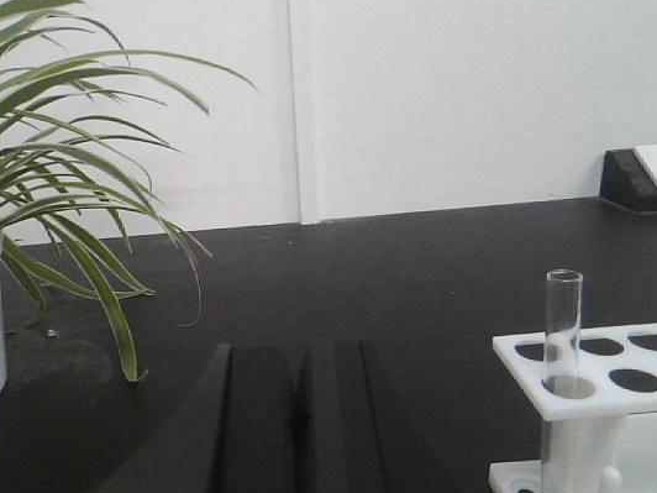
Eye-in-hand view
Ranking the spot at pixel (x=406, y=256) and the white rack at pixel (x=639, y=378) by distance from the camera, which comes out farther? -> The spot at pixel (x=406, y=256) is deeper.
Which is further into the scene, the spot at pixel (x=40, y=373) or the spot at pixel (x=335, y=194)? -> The spot at pixel (x=335, y=194) is further.
what is distance of the spot at pixel (x=335, y=94) to the camera -> 82.1 cm from the camera.
Quick one: the spot at pixel (x=547, y=189) or the spot at pixel (x=37, y=492), which is farther out from the camera? -> The spot at pixel (x=547, y=189), it's more distant.
